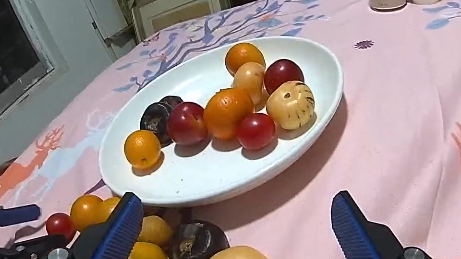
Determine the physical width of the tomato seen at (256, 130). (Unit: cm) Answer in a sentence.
Edge to edge, the tomato seen at (256, 130) spans 3.1 cm.
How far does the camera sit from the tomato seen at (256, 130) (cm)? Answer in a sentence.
Measured from the camera, the tomato seen at (256, 130) is 23.0 cm away.
